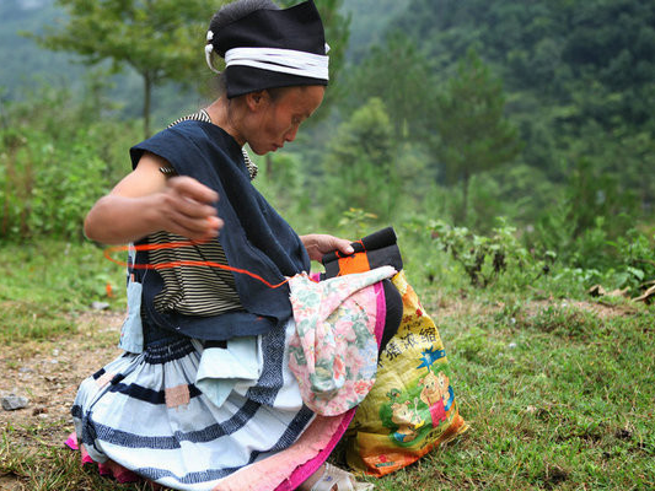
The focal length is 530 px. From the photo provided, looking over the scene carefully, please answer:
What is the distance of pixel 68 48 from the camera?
38.2 feet

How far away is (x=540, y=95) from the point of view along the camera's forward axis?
34.5 meters

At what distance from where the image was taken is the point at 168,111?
3982 cm

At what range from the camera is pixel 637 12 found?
31.4 m

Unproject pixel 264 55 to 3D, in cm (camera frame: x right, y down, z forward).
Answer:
(-17, -52, 145)

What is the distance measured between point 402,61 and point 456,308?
24.2 meters

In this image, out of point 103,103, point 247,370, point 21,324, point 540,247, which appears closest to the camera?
point 247,370

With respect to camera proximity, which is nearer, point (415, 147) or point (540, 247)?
point (540, 247)

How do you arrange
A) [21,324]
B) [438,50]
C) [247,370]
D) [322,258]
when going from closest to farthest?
[247,370] → [322,258] → [21,324] → [438,50]

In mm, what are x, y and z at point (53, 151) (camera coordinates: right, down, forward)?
(-3429, -1176, 6531)

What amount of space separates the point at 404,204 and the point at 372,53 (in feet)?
47.8

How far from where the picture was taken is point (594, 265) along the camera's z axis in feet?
18.6

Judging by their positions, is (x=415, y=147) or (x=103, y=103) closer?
(x=103, y=103)

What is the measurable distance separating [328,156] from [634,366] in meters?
26.2

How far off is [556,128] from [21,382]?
33.6m

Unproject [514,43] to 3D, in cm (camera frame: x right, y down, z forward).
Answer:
(1287, -1394, 3686)

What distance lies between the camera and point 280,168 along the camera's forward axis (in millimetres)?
14603

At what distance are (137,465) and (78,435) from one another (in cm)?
33

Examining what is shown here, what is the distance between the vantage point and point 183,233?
1.22 m

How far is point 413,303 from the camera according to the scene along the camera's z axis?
1.72 meters

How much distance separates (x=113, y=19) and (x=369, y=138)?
1418 centimetres

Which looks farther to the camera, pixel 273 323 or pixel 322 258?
pixel 322 258

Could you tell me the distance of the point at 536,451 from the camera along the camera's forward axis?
180cm
